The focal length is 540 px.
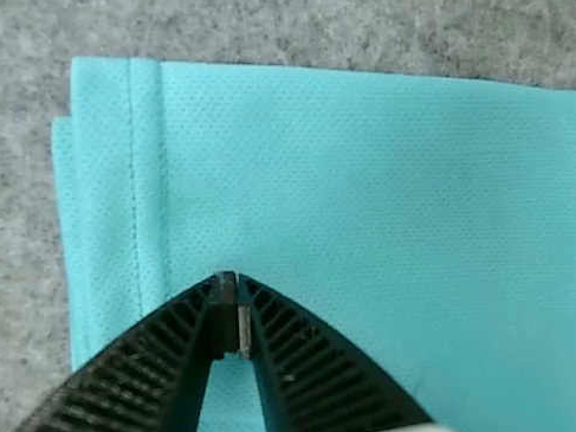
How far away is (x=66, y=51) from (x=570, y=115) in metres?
0.13

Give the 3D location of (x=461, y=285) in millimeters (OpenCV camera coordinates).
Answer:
(45, 18, 144)

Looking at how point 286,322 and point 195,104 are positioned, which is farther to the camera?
point 195,104

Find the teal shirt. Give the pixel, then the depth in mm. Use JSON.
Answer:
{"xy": [390, 184], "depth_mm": 139}

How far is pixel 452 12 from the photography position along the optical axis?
0.14 meters

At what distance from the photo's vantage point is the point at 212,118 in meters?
0.13

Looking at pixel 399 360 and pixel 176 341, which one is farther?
pixel 399 360

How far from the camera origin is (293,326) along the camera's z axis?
0.10m

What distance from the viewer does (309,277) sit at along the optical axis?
137mm

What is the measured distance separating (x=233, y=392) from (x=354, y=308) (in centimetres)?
3.7

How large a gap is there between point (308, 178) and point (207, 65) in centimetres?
3.7

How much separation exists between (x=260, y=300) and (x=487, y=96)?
0.264 ft

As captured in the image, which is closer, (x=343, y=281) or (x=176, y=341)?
(x=176, y=341)

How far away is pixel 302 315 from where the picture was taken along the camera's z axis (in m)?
0.11

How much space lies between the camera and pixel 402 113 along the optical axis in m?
0.14

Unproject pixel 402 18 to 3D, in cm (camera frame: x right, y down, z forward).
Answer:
(3.0, -5.2, 14.3)

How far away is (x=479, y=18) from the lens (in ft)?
0.48

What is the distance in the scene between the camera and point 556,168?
14.7 centimetres
